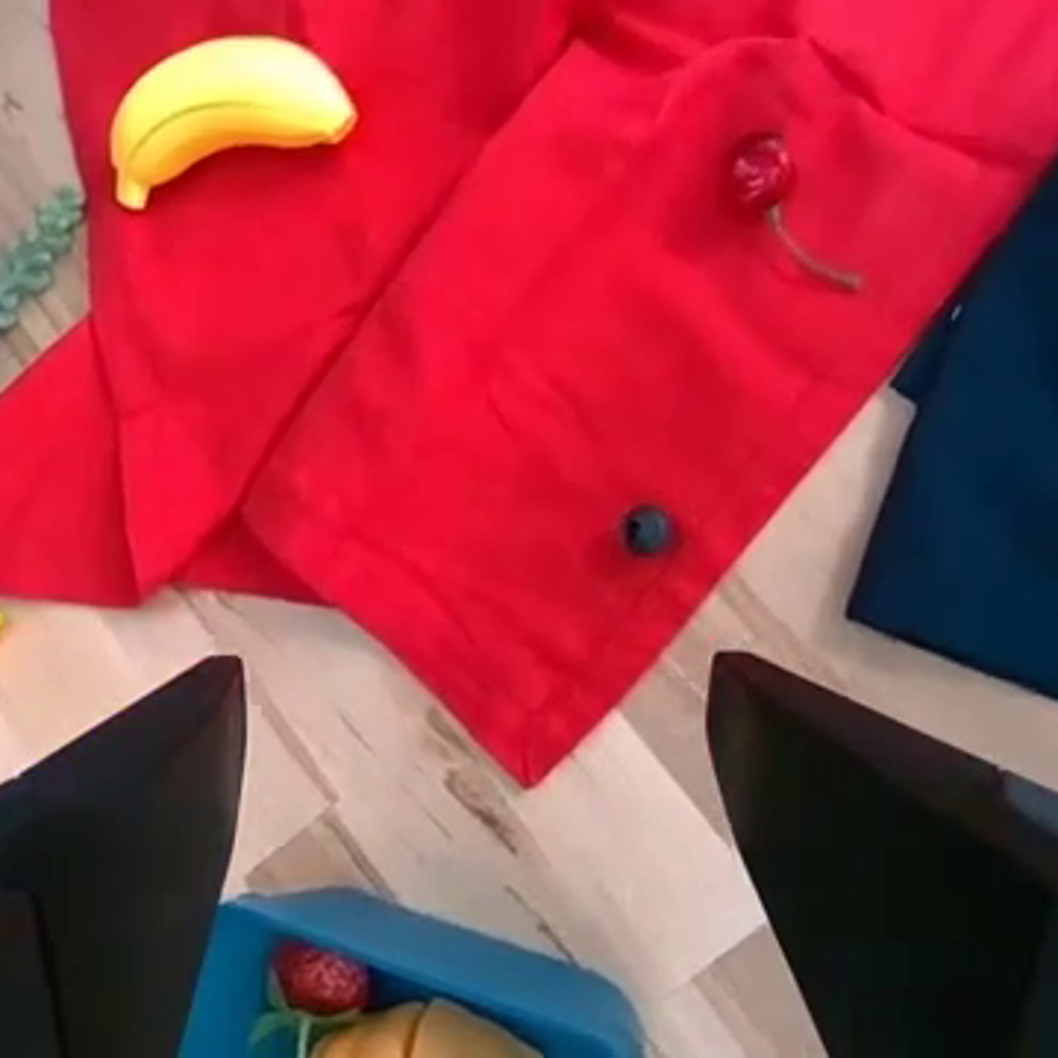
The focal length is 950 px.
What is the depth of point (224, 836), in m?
0.095
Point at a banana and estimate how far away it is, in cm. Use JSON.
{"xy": [245, 89], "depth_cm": 32.2}
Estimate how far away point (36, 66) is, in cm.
39.2
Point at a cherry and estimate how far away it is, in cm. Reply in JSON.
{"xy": [762, 174], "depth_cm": 27.6}
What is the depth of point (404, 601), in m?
0.305
